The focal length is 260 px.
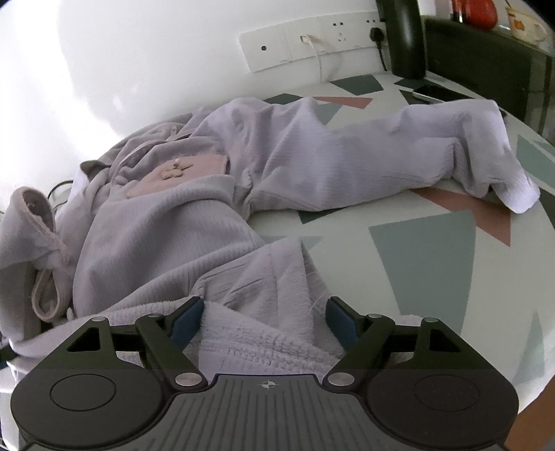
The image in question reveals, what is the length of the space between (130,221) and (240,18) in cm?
44.1

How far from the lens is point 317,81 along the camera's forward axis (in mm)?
477

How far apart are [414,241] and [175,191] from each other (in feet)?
0.65

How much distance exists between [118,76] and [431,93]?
0.58 m

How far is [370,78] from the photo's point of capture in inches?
17.27

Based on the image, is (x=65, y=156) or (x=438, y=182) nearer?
(x=438, y=182)

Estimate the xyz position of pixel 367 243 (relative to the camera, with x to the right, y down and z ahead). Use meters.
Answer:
(0.082, 0.004, 0.200)

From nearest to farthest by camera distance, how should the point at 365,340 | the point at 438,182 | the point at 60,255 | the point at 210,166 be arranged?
the point at 365,340 → the point at 60,255 → the point at 438,182 → the point at 210,166

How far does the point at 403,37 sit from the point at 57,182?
2.797 ft

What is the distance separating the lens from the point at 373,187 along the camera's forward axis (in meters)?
0.21

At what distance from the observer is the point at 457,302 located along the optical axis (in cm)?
14.4

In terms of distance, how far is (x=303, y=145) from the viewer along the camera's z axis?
0.766 ft

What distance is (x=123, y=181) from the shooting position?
0.30 metres

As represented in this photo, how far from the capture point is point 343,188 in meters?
0.22

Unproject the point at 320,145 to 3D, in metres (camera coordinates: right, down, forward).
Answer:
(0.048, -0.084, 0.218)

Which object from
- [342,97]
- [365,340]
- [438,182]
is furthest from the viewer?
[342,97]

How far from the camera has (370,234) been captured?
20.5 centimetres

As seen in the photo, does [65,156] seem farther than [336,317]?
Yes

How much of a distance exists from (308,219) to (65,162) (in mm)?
583

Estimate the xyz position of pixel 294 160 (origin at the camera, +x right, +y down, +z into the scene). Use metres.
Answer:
(0.027, -0.076, 0.244)

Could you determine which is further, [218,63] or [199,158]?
[218,63]

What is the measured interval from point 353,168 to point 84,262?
0.25 metres

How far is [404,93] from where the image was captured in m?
0.36
